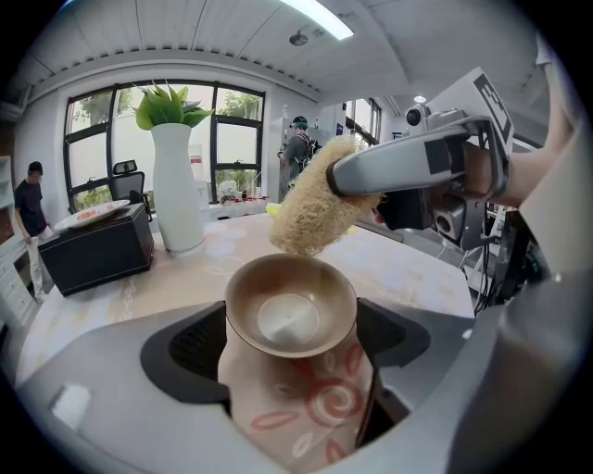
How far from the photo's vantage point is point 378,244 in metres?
0.320

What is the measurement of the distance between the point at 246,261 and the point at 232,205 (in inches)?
87.08

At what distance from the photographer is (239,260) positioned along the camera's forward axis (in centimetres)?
22.9

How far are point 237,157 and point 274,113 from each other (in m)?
1.111

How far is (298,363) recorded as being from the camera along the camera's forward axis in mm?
96

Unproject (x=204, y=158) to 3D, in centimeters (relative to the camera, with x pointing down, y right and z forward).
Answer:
(-126.9, -148.0, 195.9)

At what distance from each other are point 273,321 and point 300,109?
354.9 cm

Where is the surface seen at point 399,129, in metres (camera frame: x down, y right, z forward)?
(-5.594, 5.711, 5.285)

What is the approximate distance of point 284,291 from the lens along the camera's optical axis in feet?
0.514

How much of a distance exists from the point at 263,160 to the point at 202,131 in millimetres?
1219

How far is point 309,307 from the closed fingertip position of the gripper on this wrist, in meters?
0.044

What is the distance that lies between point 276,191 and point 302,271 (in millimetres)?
2367

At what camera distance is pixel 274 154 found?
220.0 cm

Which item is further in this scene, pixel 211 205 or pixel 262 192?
pixel 262 192

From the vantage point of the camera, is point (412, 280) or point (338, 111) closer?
point (412, 280)

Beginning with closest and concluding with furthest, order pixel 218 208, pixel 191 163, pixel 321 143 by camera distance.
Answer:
1. pixel 191 163
2. pixel 218 208
3. pixel 321 143

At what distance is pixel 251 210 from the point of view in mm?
2361

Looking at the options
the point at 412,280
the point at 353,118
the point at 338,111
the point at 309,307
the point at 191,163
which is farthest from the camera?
the point at 353,118

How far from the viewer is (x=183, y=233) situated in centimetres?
22.9

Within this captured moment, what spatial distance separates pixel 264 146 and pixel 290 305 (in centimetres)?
291.9

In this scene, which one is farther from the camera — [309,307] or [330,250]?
[330,250]

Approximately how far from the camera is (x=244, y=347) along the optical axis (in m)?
0.106

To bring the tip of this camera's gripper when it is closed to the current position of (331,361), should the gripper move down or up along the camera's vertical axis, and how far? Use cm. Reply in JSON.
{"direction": "down", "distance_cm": 6.0}

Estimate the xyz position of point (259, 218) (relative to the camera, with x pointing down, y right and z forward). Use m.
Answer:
(-0.054, -0.109, 0.459)

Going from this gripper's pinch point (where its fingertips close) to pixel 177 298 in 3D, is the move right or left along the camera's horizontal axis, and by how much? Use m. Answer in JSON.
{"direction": "left", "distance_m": 0.152}

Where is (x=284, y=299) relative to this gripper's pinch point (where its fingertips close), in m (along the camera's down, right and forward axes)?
(0.021, -0.016, 0.040)

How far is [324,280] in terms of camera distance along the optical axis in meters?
0.146
